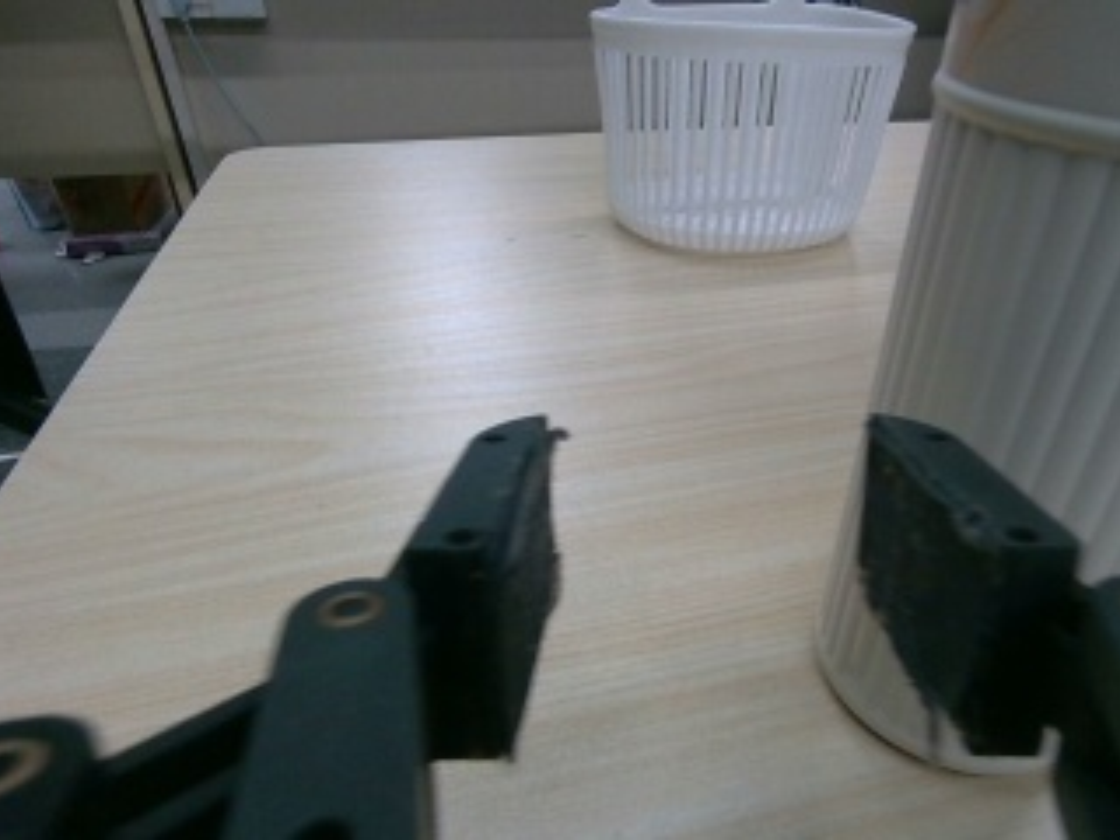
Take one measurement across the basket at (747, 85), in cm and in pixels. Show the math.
True size ≈ 12.2 cm
Edges: (603, 126), (883, 126)
Size in the image = 883 − 603 = 280 px
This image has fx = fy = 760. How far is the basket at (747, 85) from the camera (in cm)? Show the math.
Depth = focal length × true size / size in the image = 760 × 12.2 / 280 = 33.1 cm
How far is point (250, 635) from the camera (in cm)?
16.4
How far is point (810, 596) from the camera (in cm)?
18.3
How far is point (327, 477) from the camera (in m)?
0.21
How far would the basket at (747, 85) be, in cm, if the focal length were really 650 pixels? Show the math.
Depth = focal length × true size / size in the image = 650 × 12.2 / 280 = 28.3 cm
